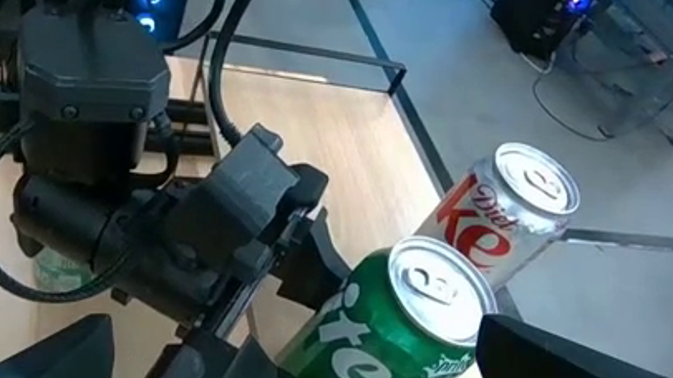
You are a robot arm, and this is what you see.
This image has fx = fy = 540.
Input: Is the Diet Coke can at 503,213 to the left of the robot's fingers? Reply YES or NO.
Output: NO
Input: Which is it in the photo: is the Diet Coke can at 503,213 to the left or to the right of the green can at 385,345?
Output: right
Input: Hey, if I want the gripper to line up with the green can at 385,345, should it head down or up in the picture?
Output: down
Input: To put the Diet Coke can at 503,213 at the green can at 385,345, which way in the frame must it move? Answer with up or down.
Output: down
